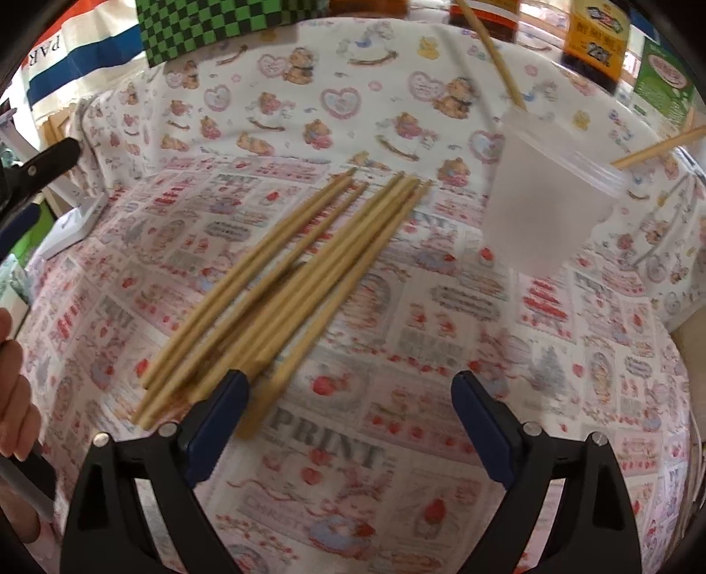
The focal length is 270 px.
Give me the depth of the frosted plastic cup at (x=542, y=203).
12.0 cm
Could you estimate how far the spot at pixel (x=303, y=225) is from the camera?
18.6 cm
What depth would a depth sensor at the camera report for the printed tablecloth at (x=397, y=446)?
10.8 cm
